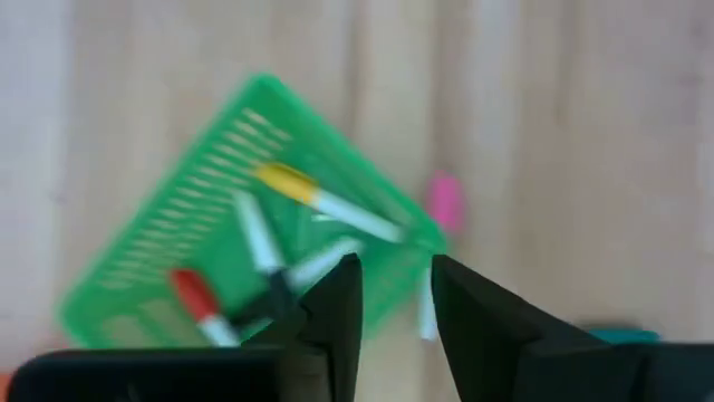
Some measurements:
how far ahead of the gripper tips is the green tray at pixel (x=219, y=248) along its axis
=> approx. 0.093 metres
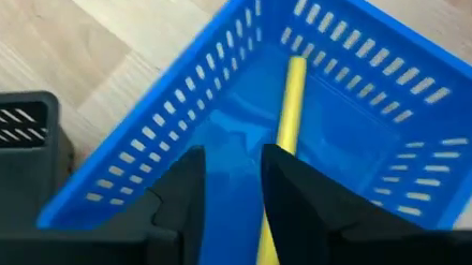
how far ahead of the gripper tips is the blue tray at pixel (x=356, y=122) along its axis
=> approx. 0.071 metres
